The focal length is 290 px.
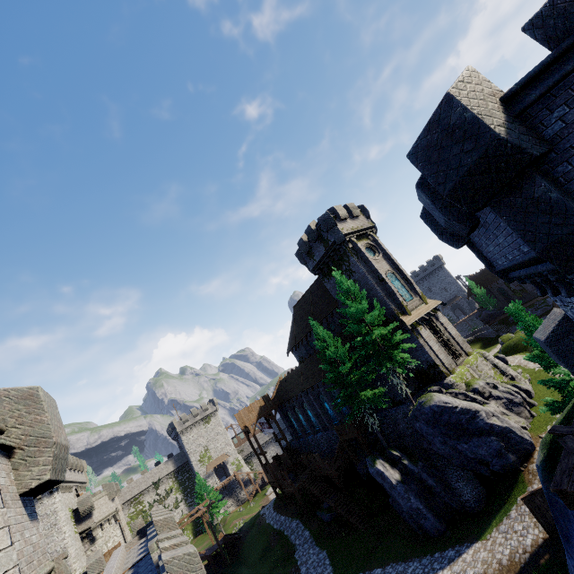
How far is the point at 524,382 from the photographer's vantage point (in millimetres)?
26125

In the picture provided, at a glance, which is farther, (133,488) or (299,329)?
(133,488)

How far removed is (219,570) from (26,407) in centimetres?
4959

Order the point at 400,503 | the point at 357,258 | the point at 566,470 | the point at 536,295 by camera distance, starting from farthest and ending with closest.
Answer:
the point at 536,295, the point at 357,258, the point at 400,503, the point at 566,470

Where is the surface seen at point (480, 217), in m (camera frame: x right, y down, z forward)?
(4.62, -1.66, 6.86)

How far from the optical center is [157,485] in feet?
203

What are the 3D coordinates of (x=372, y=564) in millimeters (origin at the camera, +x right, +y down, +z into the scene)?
(6971, 22593, 23359)

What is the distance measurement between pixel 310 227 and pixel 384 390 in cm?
1835

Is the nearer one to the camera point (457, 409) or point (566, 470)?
point (566, 470)

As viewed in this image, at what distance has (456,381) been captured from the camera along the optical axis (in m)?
25.1

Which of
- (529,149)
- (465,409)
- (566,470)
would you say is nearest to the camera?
(529,149)

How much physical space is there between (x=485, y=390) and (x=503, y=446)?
4.82 m

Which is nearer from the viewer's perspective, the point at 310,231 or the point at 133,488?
the point at 310,231

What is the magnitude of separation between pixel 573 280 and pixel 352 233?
26.2 metres

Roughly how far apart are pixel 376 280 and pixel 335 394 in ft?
48.7

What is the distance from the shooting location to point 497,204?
17.4 ft

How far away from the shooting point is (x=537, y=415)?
22.6 meters

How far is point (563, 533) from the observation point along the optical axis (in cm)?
688

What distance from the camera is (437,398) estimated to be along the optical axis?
21.8m

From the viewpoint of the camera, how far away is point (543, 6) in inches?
187

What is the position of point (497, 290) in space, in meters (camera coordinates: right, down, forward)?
(42.48, 0.63, 57.97)

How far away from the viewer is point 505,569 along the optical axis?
16.0 m

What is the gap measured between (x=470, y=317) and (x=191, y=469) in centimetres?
7776
